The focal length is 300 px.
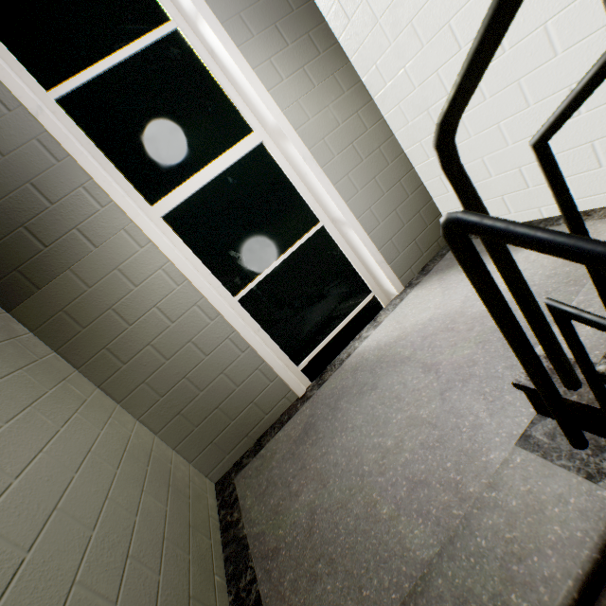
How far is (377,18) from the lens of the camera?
2.07m

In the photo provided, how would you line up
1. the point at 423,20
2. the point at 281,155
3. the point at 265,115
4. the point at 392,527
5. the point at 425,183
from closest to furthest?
the point at 392,527 < the point at 423,20 < the point at 265,115 < the point at 281,155 < the point at 425,183

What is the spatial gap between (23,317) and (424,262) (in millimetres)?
3025

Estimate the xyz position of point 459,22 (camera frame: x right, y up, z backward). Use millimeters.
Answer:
(910, 1631, -1760)

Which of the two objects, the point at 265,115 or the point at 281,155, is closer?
the point at 265,115

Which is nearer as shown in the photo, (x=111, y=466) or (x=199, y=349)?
(x=111, y=466)

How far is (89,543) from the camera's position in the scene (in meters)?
1.08

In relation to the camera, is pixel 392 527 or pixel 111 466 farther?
pixel 111 466

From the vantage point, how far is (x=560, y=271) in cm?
169

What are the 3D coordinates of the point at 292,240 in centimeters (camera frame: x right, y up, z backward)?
(-9, 53, -256)

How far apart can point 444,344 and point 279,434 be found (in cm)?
131

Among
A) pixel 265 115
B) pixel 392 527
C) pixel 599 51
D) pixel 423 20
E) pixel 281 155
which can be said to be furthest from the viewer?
pixel 281 155

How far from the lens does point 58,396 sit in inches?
62.0

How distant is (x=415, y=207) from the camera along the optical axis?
276 centimetres

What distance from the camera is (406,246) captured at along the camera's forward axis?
2748 millimetres

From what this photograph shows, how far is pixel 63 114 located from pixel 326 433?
265 centimetres

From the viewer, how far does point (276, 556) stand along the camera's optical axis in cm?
145

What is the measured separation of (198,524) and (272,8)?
3458 millimetres

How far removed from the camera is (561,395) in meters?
1.02

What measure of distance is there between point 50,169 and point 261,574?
249 cm

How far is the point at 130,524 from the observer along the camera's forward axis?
4.28ft

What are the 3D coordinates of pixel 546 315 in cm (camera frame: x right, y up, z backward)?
(122, -6, -152)

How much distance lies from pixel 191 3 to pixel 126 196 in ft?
4.49
